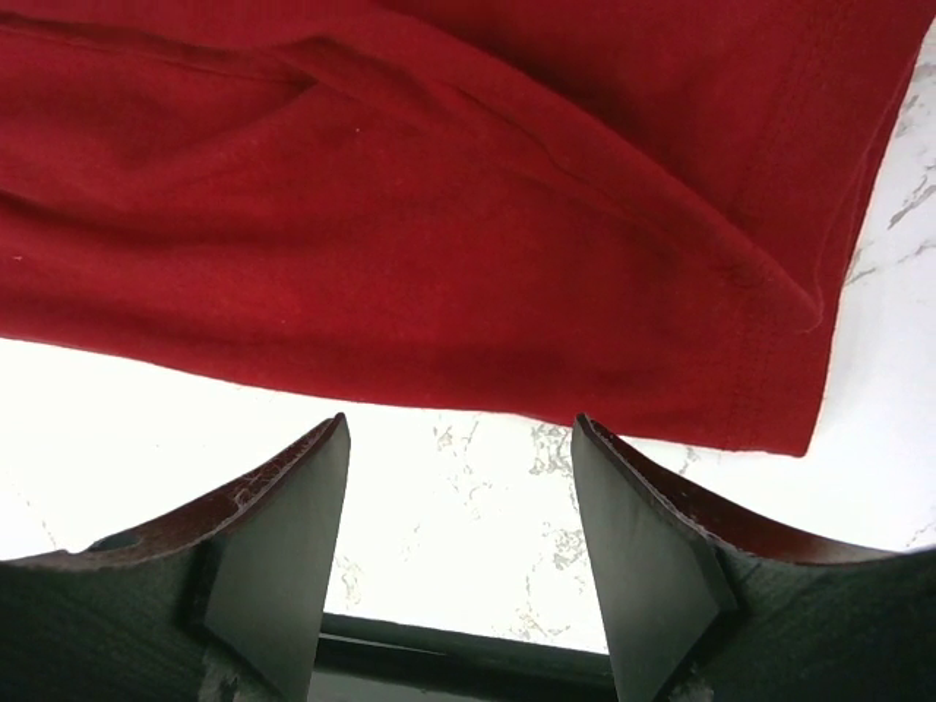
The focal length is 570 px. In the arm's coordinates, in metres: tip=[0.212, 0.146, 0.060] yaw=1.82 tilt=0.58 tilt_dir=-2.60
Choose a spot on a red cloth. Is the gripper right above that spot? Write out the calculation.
Red cloth: pixel (553, 211)
Spot straight below the gripper: (485, 369)
Error right in the image ≈ 0.022 m
Error up in the image ≈ 0.052 m
Image right, in the arm's axes = (cos(yaw), sin(yaw)) = (cos(1.82), sin(1.82)) = (-0.247, 0.969)
Image up, in the arm's axes = (-sin(yaw), cos(yaw)) = (-0.969, -0.247)
Move = error right * image right + error up * image up = 0.022 * (-0.247, 0.969) + 0.052 * (-0.969, -0.247) = (-0.056, 0.008) m
Goal = tip + move = (0.212, 0.146) + (-0.056, 0.008) = (0.156, 0.154) m
Length of the move = sqrt((-0.056)^2 + 0.008^2) = 0.057 m
Lined up (within 0.02 m)? 0.057 >= 0.02, so no
